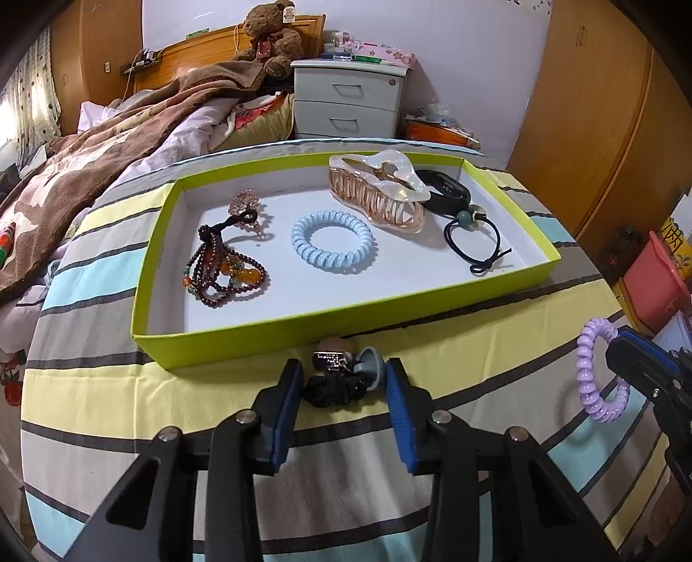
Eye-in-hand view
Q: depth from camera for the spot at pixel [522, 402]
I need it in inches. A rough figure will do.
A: 5
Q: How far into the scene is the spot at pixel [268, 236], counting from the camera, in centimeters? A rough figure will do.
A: 18
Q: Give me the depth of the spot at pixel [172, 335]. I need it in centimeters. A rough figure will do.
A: 9
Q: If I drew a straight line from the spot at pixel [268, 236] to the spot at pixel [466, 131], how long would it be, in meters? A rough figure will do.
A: 1.35
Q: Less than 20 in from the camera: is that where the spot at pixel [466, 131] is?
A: no
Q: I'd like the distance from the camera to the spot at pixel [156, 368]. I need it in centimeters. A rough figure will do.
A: 12
